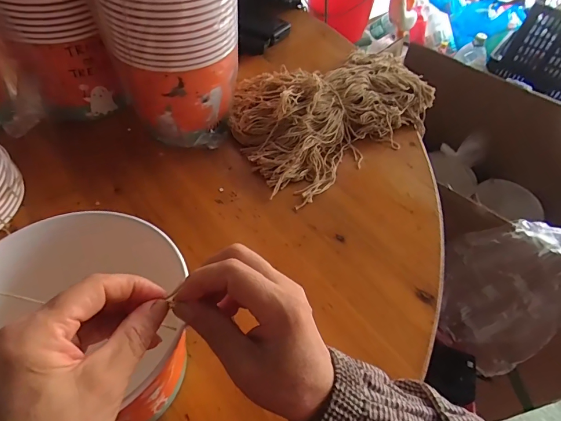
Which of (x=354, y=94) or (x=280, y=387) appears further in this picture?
(x=354, y=94)

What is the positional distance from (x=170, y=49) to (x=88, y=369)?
348mm

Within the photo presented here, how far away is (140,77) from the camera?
45.7cm

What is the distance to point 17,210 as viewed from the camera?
1.495 ft

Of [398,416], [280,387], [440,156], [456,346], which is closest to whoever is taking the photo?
[280,387]

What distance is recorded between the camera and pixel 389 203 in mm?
512

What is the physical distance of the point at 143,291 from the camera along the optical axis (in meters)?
0.217

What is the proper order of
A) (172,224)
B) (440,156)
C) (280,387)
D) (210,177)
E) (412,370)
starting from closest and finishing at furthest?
(280,387), (412,370), (172,224), (210,177), (440,156)

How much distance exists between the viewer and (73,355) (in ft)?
0.603

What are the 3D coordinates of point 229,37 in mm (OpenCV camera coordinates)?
(-63, -212, 460)

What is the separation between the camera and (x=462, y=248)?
61.7 centimetres

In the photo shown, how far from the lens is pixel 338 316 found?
1.333ft

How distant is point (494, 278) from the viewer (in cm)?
59.9

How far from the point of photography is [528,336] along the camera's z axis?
0.615 m

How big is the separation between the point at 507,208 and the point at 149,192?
881 mm

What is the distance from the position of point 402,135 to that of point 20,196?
21.39 inches

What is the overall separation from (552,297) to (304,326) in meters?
0.540

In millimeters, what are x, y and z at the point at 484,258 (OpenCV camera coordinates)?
(327, 78, 601)

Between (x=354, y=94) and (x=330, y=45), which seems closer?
(x=354, y=94)

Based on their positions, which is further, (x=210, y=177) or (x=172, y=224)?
(x=210, y=177)

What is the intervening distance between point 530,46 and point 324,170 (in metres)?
1.559

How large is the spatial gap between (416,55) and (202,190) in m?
0.755

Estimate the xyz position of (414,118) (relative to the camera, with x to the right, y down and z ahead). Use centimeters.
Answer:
(21.9, -15.1, 61.4)
